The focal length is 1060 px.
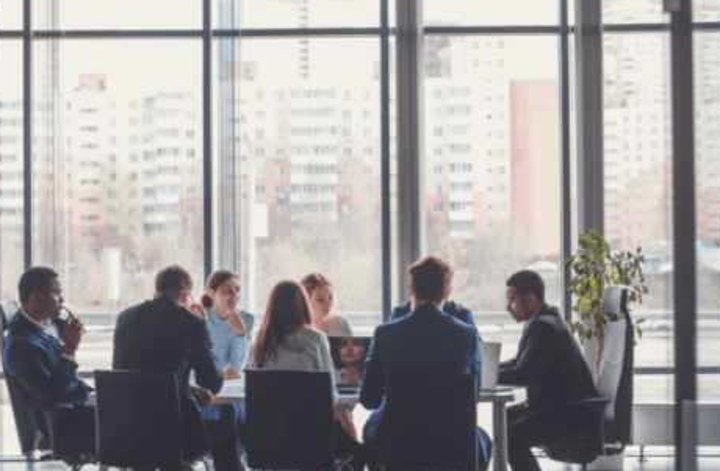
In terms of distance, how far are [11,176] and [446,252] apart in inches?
131

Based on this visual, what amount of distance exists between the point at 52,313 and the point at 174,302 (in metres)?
0.84

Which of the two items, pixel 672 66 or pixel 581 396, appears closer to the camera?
pixel 672 66

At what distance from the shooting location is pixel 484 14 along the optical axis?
26.5 feet

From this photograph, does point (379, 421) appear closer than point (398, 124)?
Yes

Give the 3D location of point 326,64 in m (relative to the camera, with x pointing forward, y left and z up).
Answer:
(8.12, 0.26, 1.32)

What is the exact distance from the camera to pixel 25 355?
5181 millimetres

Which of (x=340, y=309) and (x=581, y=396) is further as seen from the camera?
(x=340, y=309)

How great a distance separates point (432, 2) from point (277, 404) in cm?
429

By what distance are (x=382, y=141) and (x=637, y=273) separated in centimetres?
209

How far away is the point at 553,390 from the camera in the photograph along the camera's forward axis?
552 cm

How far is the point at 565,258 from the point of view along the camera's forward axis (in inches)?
300

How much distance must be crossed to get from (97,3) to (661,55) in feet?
17.9

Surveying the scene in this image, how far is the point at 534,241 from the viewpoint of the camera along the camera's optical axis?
8108 mm

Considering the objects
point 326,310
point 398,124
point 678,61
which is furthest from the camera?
point 398,124

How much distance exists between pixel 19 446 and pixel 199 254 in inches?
113

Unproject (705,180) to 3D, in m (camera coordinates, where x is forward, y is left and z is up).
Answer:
(3.24, -1.03, 0.17)

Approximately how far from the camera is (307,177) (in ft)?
26.9

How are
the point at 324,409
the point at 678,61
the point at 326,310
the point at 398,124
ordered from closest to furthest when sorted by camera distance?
the point at 678,61
the point at 324,409
the point at 326,310
the point at 398,124

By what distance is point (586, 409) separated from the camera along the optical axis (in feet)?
18.0

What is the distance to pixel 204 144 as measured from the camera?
26.4 feet

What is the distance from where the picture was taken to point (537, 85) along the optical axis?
26.6 ft

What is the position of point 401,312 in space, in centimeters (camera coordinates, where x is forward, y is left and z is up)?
(659, -25, -47)
